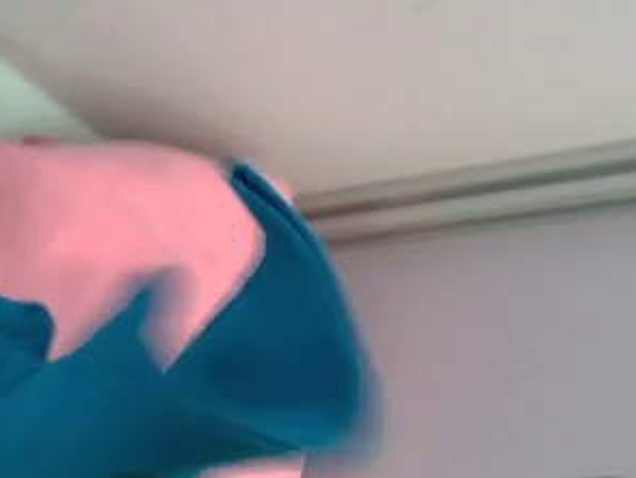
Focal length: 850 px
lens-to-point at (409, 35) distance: 16.5 inches.
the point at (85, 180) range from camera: 16.2 inches.
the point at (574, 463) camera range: 17.4 inches.
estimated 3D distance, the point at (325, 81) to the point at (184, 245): 4.5 inches.
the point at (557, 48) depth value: 16.3 inches.
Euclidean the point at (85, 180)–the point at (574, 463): 11.4 inches.
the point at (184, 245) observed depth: 17.2 inches.
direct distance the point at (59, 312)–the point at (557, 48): 10.4 inches.
